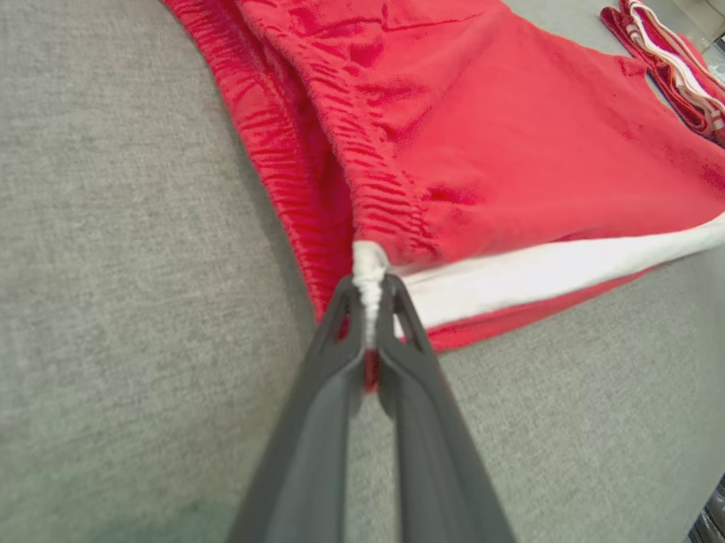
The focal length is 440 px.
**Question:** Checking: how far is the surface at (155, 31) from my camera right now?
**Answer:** About 141 millimetres

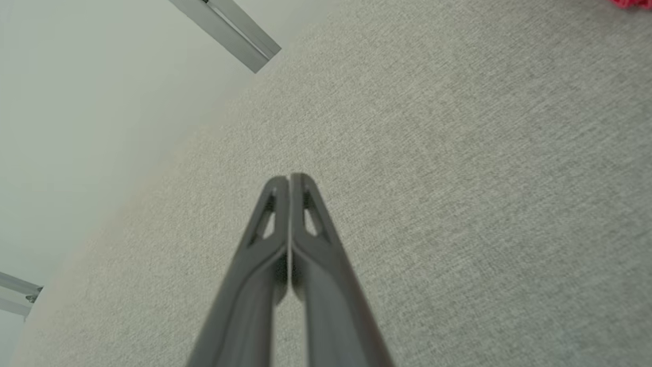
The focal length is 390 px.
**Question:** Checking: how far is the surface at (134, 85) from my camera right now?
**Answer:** About 734 millimetres

